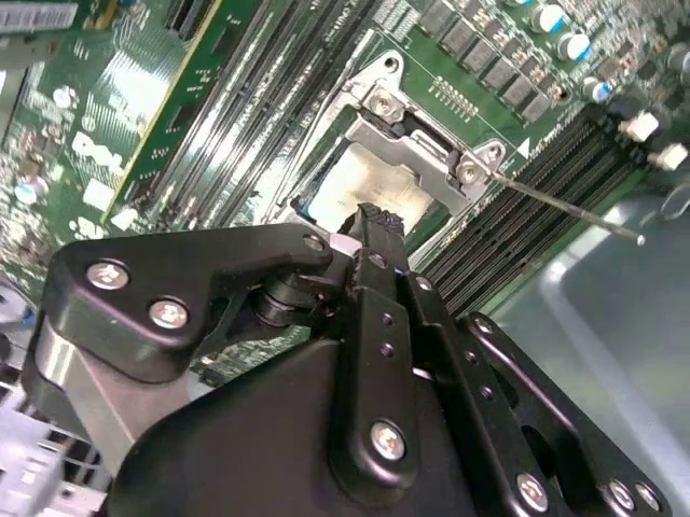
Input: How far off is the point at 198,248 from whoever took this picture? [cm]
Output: about 8.7 cm
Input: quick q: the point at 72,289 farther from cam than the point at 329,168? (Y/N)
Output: N
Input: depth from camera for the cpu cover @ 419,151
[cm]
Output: about 16.1 cm
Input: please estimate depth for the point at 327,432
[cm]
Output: about 6.7 cm
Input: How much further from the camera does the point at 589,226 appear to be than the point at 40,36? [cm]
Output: about 7.7 cm
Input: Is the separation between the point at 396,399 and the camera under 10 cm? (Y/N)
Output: Y
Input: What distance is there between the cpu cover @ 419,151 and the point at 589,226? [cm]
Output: about 9.6 cm
